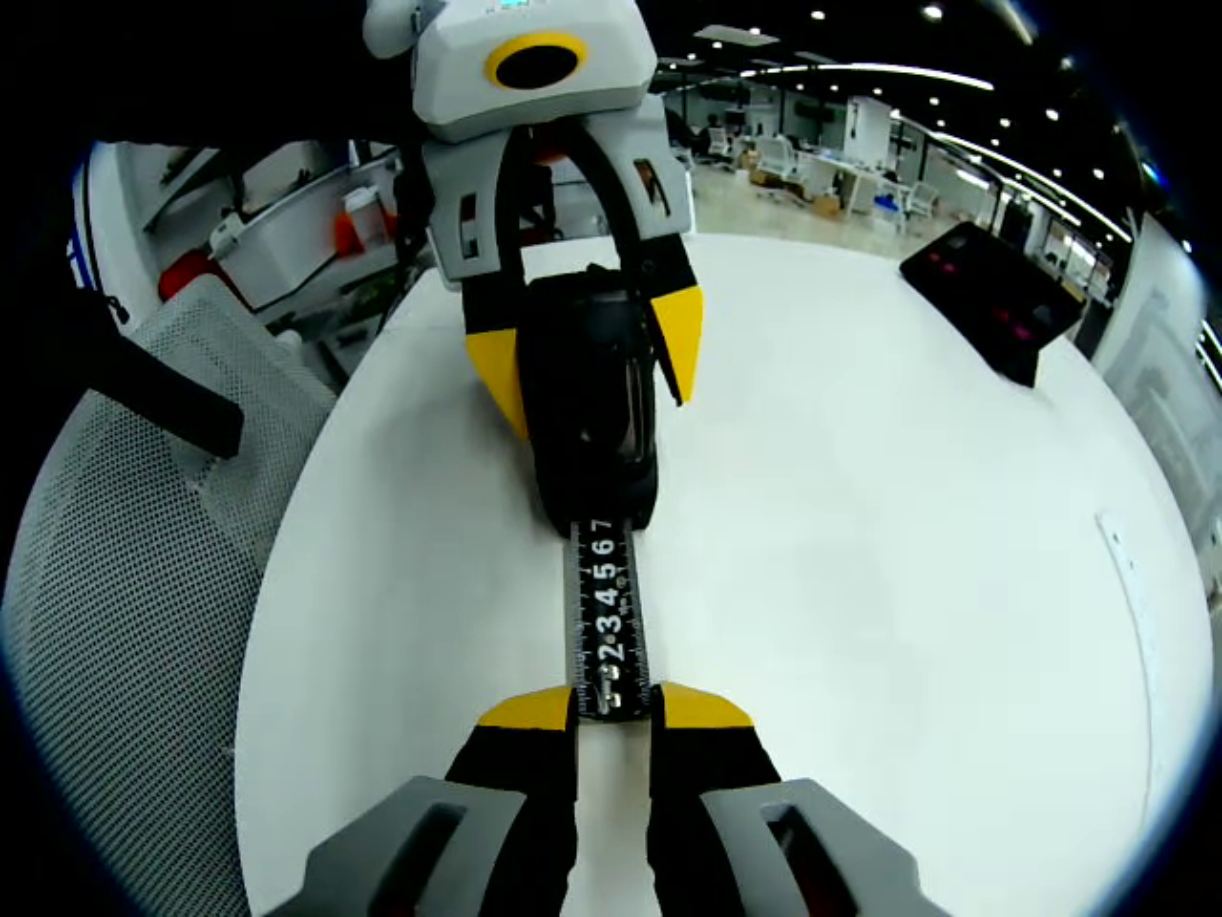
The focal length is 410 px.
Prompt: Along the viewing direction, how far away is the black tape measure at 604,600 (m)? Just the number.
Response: 0.133

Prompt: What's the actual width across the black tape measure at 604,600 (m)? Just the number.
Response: 0.023

